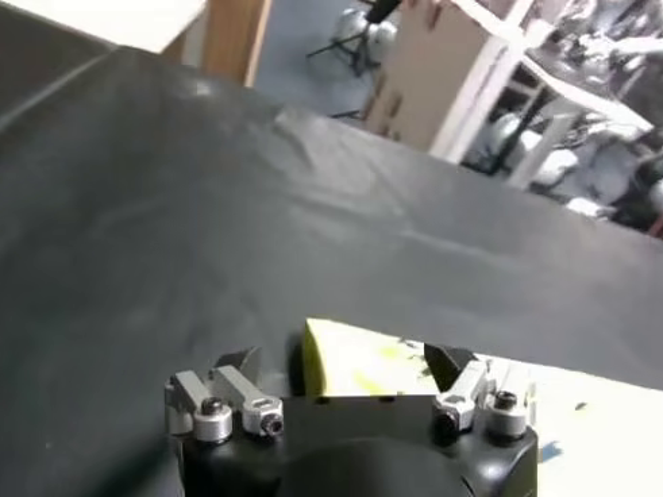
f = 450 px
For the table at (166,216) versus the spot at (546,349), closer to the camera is the table at (166,216).
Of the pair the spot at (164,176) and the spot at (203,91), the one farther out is the spot at (203,91).
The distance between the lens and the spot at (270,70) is 286 cm.
